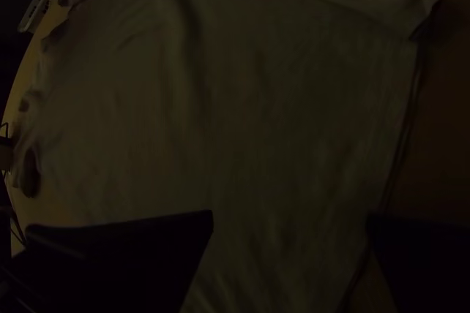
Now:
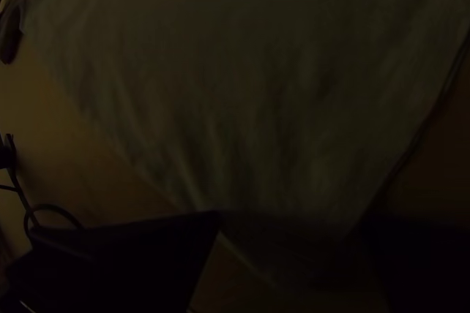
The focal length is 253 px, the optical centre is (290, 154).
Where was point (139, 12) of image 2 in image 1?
[143, 187]
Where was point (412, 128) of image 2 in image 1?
[357, 253]
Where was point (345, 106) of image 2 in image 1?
[303, 250]
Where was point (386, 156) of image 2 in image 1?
[341, 277]
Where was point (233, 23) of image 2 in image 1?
[214, 200]
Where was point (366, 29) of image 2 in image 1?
[307, 190]
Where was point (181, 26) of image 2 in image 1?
[179, 203]
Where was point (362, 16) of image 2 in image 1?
[302, 179]
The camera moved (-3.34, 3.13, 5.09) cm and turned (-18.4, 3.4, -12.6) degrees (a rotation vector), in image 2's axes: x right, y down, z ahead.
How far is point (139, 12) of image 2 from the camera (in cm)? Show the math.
In image 1: (143, 187)
Lens distortion: too large to triangulate
Depth ≈ 11.6 cm
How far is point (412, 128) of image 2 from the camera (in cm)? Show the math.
In image 1: (357, 253)
Lens distortion: too large to triangulate
Depth ≈ 10.6 cm
